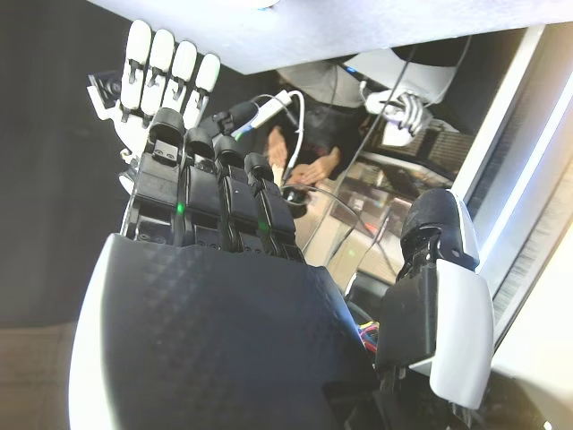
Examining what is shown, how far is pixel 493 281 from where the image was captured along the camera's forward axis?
0.418 meters

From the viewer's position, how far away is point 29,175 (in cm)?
79.0

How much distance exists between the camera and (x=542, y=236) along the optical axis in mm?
389

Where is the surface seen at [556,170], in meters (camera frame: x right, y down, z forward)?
(0.350, -0.089, 0.388)

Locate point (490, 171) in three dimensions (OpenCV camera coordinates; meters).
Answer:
(0.298, -0.100, 0.450)

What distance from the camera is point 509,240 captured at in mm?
414

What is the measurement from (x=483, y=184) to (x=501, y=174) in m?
0.028

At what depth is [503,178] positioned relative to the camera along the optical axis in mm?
433

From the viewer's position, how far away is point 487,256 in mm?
428

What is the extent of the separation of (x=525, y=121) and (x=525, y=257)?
20.0cm

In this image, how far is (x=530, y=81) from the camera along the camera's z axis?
1.407 ft

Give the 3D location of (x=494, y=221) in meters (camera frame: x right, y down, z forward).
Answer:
(0.291, -0.022, 0.430)

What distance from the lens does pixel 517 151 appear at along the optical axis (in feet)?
1.398

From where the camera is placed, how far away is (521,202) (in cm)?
41.1

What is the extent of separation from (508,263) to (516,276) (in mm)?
19
